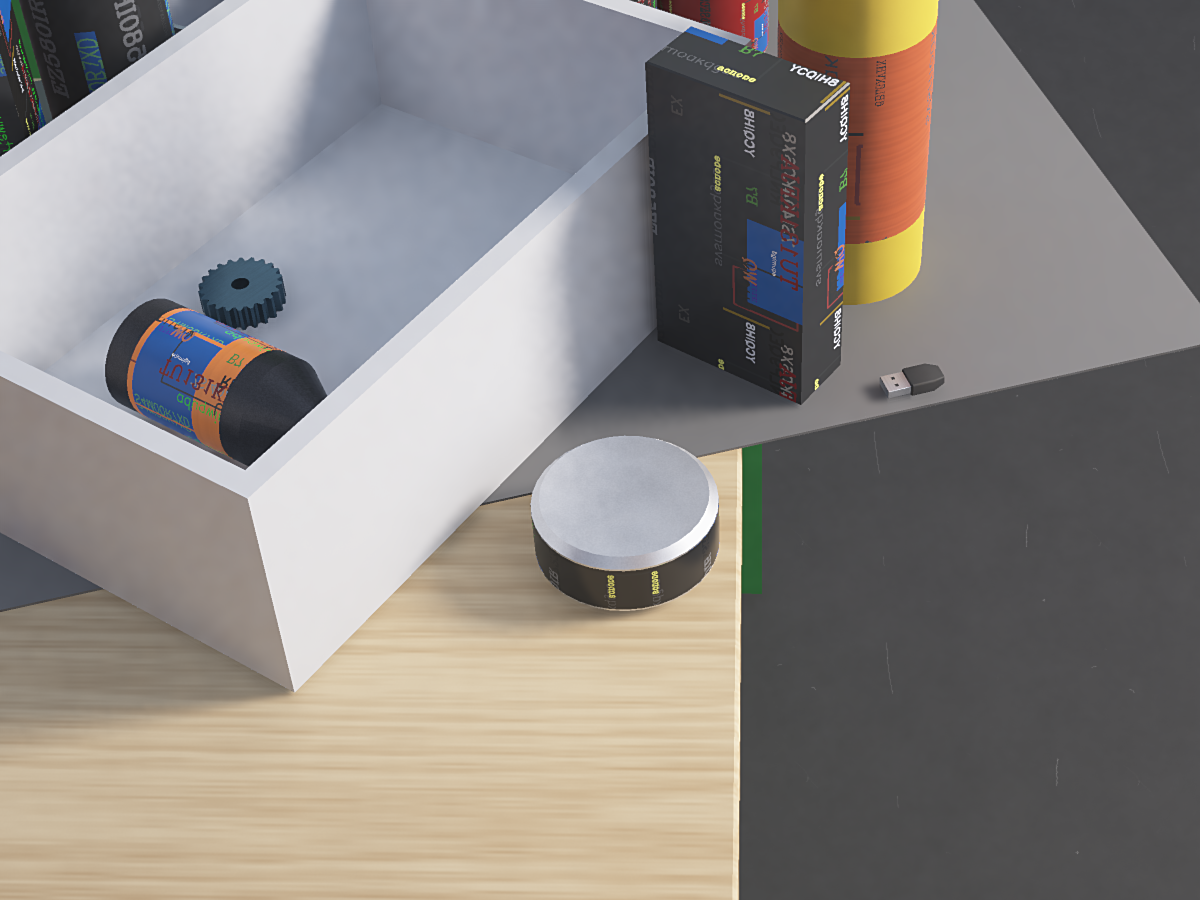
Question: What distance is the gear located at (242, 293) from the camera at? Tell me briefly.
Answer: 108.6 cm, roughly.

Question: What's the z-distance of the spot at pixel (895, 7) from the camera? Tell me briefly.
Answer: Approximately 95.8 cm.

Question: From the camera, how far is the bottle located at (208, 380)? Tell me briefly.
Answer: The bottle located at (208, 380) sits about 97.9 cm away.

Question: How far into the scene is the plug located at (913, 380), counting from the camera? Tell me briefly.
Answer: Around 102.2 cm.

